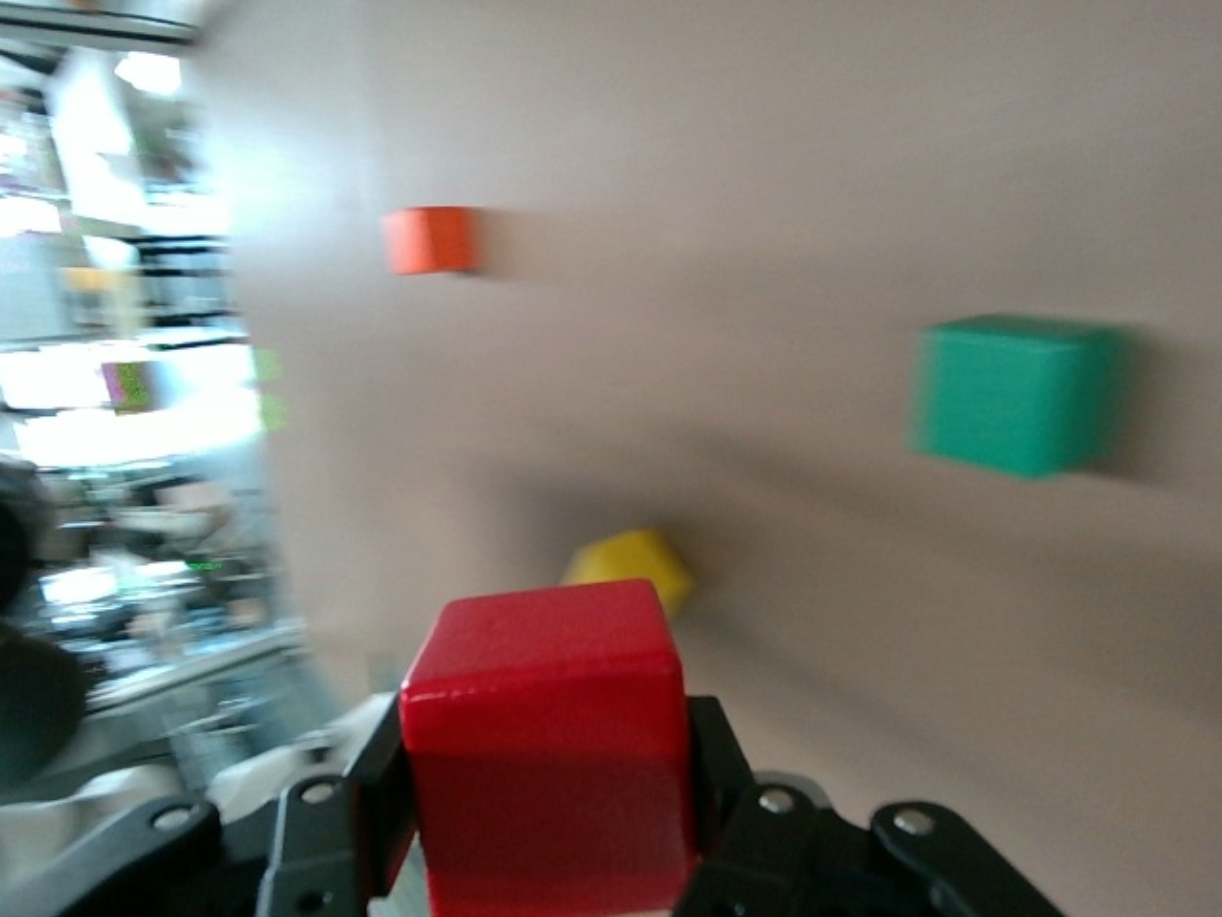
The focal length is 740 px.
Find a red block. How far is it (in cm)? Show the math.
Location: (541, 702)
Edge pixels: (413, 771), (688, 739)
Size in the image = sqrt((688 - 413)^2 + (771 - 739)^2) = 277 px
Real size ≈ 5.0 cm
Depth = focal length * real size / size in the image = 740 * 5.0 / 277 = 13.4 cm
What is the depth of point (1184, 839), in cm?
27.9
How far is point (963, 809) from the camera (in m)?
0.352
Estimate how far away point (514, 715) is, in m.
0.131
